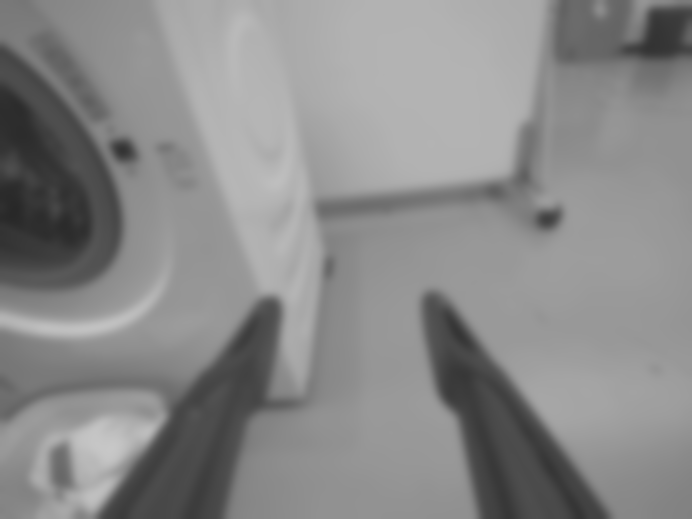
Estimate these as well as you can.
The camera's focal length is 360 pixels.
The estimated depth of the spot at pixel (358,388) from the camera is 64.1 cm.
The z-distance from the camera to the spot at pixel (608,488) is 45.7 cm.
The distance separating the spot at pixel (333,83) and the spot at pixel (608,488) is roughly 93.1 cm.
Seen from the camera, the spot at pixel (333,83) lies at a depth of 88.7 cm.
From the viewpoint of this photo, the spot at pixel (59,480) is 46.6 cm away.
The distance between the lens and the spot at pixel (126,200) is 40.3 cm.
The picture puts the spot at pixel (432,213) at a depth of 108.6 cm.
